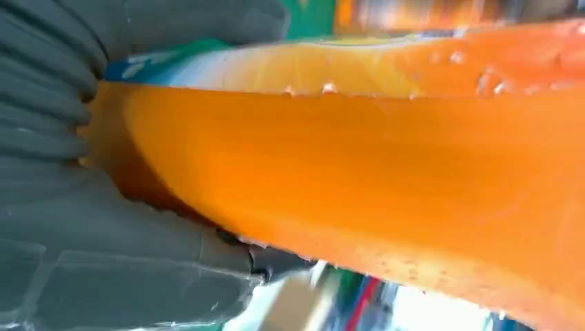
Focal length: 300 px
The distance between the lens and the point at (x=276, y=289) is 33.3 inches.
